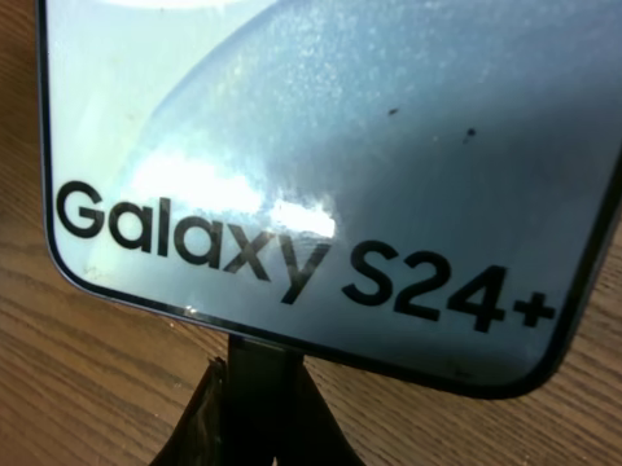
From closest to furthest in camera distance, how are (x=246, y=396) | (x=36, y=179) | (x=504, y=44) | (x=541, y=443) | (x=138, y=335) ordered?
(x=504, y=44)
(x=246, y=396)
(x=541, y=443)
(x=138, y=335)
(x=36, y=179)

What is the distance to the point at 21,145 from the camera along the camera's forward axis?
9.18 inches

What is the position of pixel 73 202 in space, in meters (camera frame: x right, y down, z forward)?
(-0.037, -0.005, 0.062)

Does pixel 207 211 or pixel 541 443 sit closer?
pixel 207 211

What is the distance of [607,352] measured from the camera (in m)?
0.149

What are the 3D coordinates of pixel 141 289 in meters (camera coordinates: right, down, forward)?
(-0.027, 0.009, 0.064)

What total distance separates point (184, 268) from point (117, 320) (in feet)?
0.530

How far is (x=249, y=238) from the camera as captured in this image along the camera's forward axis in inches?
2.35

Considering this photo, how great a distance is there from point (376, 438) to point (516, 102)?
0.146 metres

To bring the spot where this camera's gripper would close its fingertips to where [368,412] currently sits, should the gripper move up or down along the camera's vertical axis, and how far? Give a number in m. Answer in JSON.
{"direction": "down", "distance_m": 0.035}

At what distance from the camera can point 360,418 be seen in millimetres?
165

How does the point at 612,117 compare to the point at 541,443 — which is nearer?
the point at 612,117

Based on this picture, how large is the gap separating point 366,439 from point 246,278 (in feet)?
0.423

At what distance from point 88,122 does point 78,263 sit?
2.3cm

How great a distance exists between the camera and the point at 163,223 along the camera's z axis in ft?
0.200

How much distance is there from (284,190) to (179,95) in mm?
20

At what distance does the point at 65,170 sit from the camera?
0.202 ft

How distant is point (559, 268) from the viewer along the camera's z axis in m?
0.054

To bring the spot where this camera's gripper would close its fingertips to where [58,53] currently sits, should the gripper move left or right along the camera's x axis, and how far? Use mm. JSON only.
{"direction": "left", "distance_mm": 27}

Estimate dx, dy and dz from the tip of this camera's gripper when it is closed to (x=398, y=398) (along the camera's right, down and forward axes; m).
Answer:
(0.042, 0.028, 0.068)

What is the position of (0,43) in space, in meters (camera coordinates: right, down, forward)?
(-0.200, -0.123, 0.251)

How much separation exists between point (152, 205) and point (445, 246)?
0.041m

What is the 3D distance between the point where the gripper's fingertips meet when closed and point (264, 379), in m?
0.026

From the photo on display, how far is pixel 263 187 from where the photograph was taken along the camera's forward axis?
2.26 inches

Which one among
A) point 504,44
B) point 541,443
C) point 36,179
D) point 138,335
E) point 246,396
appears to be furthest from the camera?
point 36,179

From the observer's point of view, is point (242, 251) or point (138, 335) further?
point (138, 335)

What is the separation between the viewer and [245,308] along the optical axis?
0.204 feet
